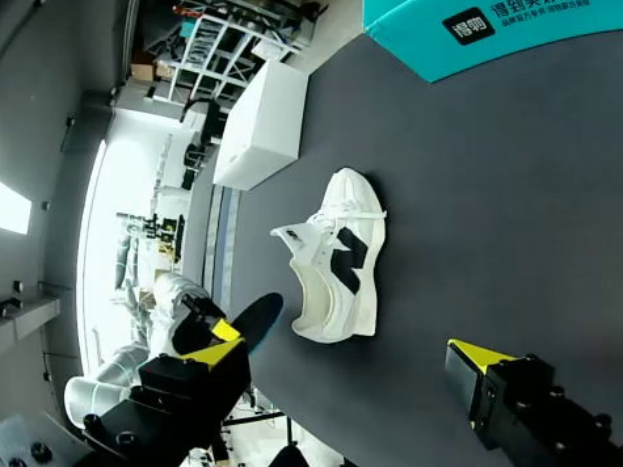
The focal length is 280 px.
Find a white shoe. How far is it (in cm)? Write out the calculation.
Location: (336, 248)
Edges: (291, 266), (382, 246)
Size in the image = √((382 - 291)² + (266 - 246)²) = 93 px
True size ≈ 14.5 cm
Distance = focal length · true size / size in the image = 280 · 14.5 / 93 = 43.7 cm
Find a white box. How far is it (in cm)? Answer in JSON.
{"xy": [260, 141], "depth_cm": 62.1}
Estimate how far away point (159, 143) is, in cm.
378.1
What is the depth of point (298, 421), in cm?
57.4
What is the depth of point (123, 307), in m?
1.19
